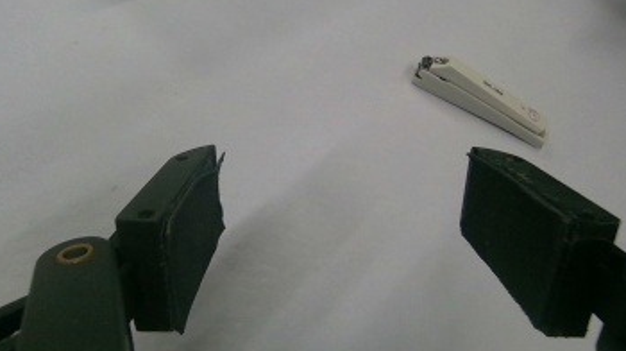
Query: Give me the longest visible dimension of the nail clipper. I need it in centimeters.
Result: Roughly 6.8 cm.
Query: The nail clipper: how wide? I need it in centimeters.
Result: Roughly 1.5 cm.
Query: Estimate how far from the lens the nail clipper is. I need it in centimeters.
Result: Roughly 18.0 cm.
